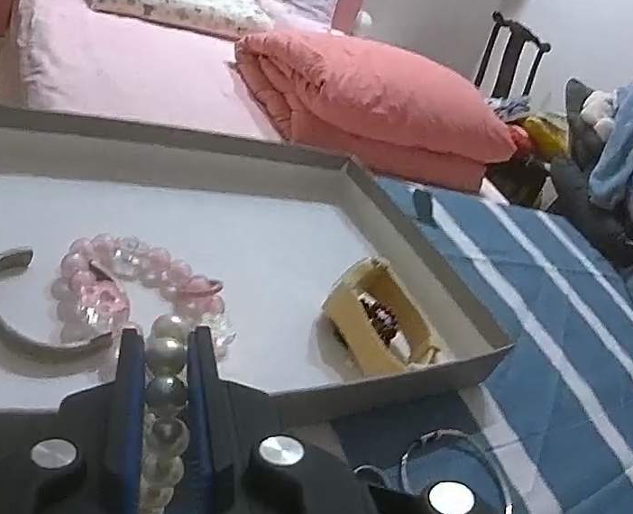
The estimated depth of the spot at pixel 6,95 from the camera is 128.0 cm.
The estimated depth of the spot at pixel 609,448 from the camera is 34.8 cm.
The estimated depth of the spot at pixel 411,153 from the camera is 140.0 cm.
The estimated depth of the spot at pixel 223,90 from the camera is 139.0 cm.
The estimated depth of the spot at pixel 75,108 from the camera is 100.6 cm.
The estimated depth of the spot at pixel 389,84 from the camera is 131.3 cm.
